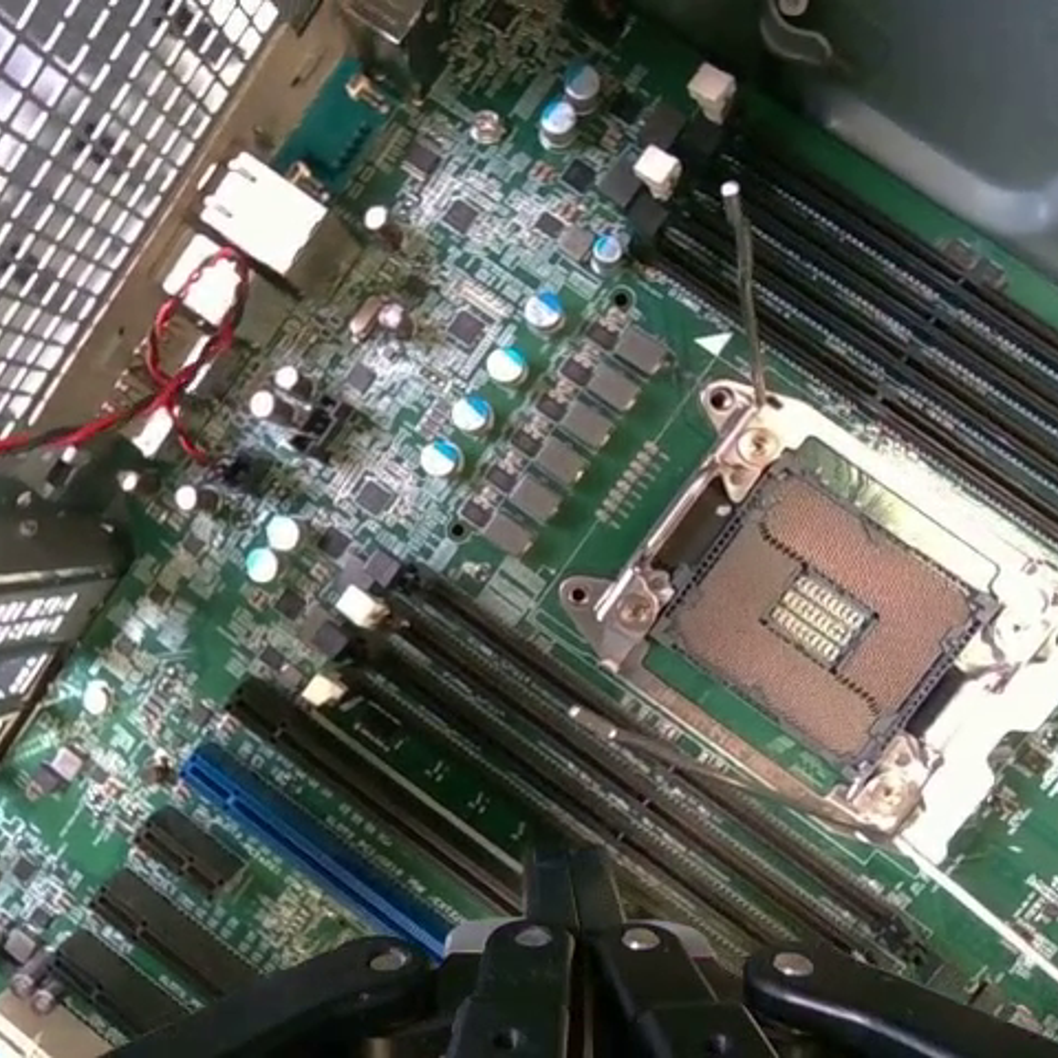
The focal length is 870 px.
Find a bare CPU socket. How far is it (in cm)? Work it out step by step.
Position in the image: (827, 620)
Edge pixels: (712, 541), (929, 693)
Size in the image = sqrt((929 - 712)^2 + (693 - 541)^2) = 265 px
Actual size: about 5.9 cm
Distance from the camera = focal length * actual size / size in the image = 870 * 5.9 / 265 = 19.4 cm
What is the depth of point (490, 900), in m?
0.202
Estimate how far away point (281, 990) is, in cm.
9.3
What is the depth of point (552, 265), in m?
0.206
